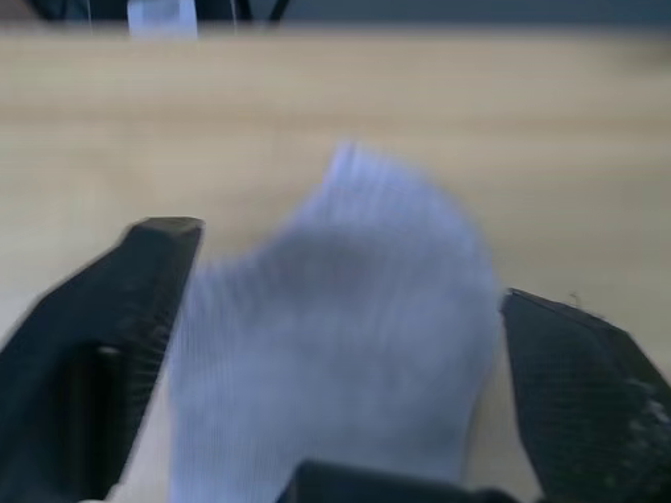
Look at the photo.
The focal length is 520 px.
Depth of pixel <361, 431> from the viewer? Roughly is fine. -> Approximately 15 centimeters.
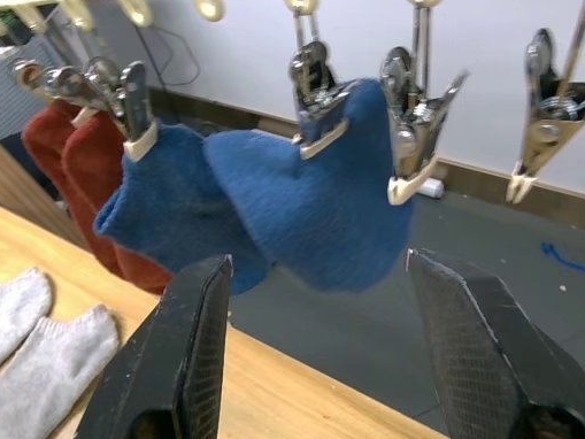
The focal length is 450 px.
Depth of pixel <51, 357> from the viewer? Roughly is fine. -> Approximately 37 centimeters.
